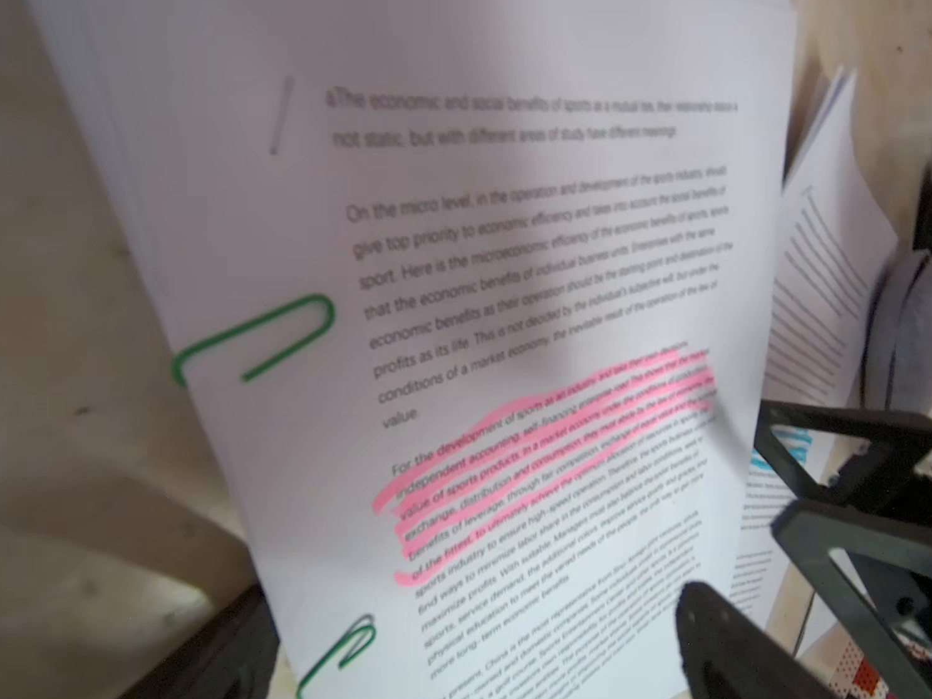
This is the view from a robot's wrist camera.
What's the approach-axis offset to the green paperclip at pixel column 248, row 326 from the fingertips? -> Around 0.6 inches
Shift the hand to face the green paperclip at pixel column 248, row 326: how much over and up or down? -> Left: 1.7 inches, up: 2.3 inches
